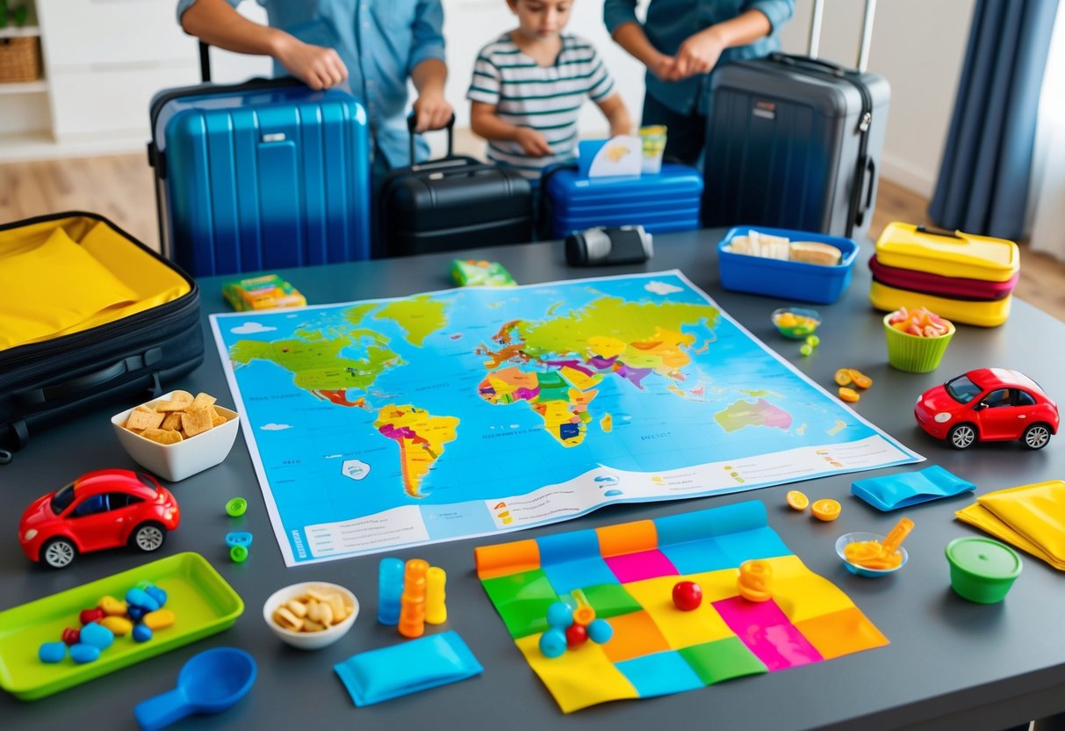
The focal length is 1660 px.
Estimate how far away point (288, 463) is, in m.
2.149
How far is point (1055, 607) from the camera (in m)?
1.948
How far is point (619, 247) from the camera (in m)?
2.757
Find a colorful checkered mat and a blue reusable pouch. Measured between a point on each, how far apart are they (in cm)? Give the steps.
Colorful checkered mat: at (651, 610), depth ≈ 193.8 cm
Blue reusable pouch: at (406, 669), depth ≈ 183.3 cm
Offset across the image ≈ 28.1 cm
Depth offset = 193.8 - 183.3 = 10.5 cm
Distance = sqrt(offset across the image^2 + depth offset^2) = sqrt(28.1^2 + 10.5^2) = 30.0 cm
